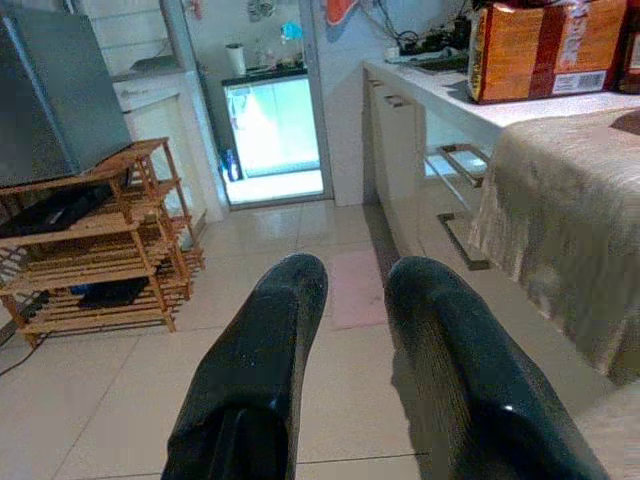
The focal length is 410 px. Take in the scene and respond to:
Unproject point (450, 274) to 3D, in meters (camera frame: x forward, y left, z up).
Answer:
(0.088, -0.027, -0.008)

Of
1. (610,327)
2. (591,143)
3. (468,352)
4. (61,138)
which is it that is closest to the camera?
(468,352)

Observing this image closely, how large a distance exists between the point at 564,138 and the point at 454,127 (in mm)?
265

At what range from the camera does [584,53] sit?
52.8cm

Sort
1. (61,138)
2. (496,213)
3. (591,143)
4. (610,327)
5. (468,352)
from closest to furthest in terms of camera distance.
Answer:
(468,352) → (610,327) → (591,143) → (496,213) → (61,138)

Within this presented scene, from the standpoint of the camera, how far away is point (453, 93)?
2.290ft

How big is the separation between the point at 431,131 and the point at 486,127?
1.091 ft

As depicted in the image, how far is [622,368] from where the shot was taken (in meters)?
0.263

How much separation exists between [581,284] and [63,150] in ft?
4.070

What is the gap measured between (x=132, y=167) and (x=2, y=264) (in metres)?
0.535

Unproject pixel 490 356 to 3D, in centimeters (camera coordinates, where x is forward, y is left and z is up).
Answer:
(6.2, -2.6, -1.8)

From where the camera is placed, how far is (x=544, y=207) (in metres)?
0.369

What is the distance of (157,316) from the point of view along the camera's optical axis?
1.398 m

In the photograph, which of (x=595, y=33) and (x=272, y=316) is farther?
(x=595, y=33)

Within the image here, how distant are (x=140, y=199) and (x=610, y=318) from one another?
54.47 inches

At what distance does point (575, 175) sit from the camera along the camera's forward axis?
0.325 m

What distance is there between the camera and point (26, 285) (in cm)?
130.9

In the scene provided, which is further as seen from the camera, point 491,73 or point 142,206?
point 142,206

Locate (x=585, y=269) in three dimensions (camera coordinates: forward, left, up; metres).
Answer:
(0.312, -0.201, -0.024)

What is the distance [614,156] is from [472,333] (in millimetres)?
333

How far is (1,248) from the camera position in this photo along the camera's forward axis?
1284mm

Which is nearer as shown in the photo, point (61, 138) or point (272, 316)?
point (272, 316)

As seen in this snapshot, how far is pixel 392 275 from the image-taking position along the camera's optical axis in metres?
0.101
